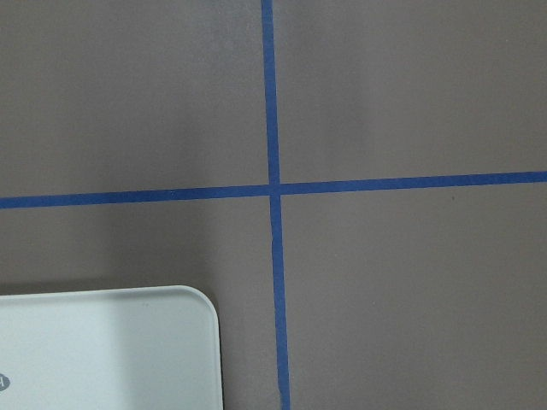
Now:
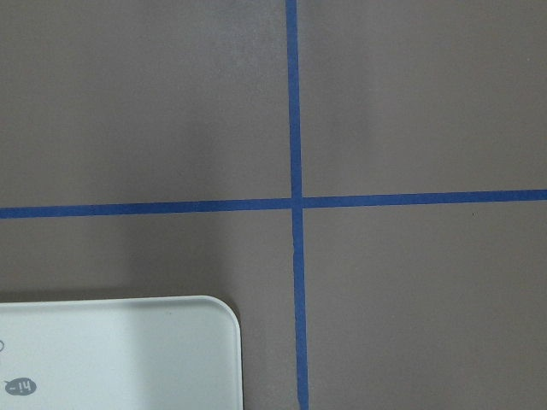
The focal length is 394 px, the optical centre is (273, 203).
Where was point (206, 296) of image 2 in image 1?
[183, 286]
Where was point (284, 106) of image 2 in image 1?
[260, 91]
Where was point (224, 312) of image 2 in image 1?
[201, 302]
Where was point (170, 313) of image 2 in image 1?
[147, 304]
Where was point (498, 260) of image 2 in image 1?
[480, 245]
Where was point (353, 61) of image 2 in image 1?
[330, 43]
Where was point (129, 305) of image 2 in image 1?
[107, 296]
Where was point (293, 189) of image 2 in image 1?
[271, 175]
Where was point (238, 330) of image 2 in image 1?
[216, 320]
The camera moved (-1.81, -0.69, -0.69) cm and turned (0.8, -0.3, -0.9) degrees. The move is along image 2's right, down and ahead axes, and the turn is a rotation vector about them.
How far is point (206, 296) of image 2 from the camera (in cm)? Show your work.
In image 1: (183, 286)
Lens distortion: small
Corrected for the turn = (183, 286) rotated by (-0.8, 0.3, 0.9) degrees = (184, 290)
Parallax in x = 184 − 206 = -22 px
Pixels from centre = 184 − 273 = -89 px
Depth = (focal length × move right − pixels from centre × move ahead) ÷ parallax = (394 × (-1.81) − (-89) × (-0.69)) ÷ (-22) = (-713.14 − 61.41) ÷ (-22) = -774.55 ÷ (-22) = 35.2 cm
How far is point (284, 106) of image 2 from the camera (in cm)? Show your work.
In image 1: (260, 91)
Lens distortion: small
Corrected for the turn = (260, 91) rotated by (-0.8, 0.3, 0.9) degrees = (264, 97)
Parallax in x = 264 − 284 = -20 px
Pixels from centre = 264 − 273 = -9 px
Depth = (focal length × move right − pixels from centre × move ahead) ÷ parallax = (394 × (-1.81) − (-9) × (-0.69)) ÷ (-20) = (-713.14 − 6.21) ÷ (-20) = -719.35 ÷ (-20) = 36.0 cm
